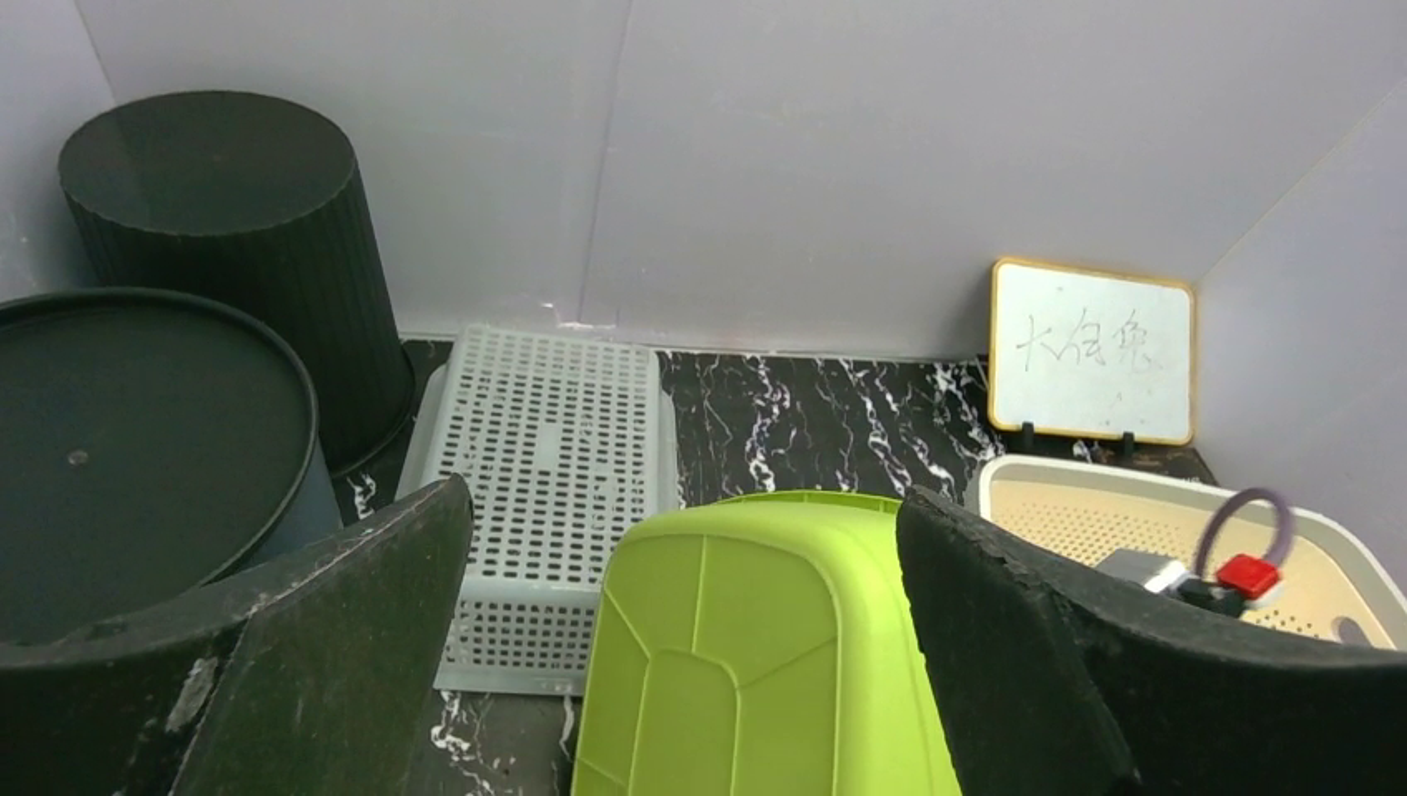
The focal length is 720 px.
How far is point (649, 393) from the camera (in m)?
0.68
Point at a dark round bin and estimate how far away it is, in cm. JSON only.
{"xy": [208, 174], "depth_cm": 49.5}
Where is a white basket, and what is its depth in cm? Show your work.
Location: (555, 422)
Edges: (522, 691), (566, 339)
Apparent span = sqrt((566 - 522)^2 + (691 - 339)^2) = 355 px
Real span ≈ 31.8 cm
Distance = focal length * real span / apparent span = 720 * 31.8 / 355 = 64.5 cm
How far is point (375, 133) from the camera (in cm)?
64.9
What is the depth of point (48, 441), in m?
0.37
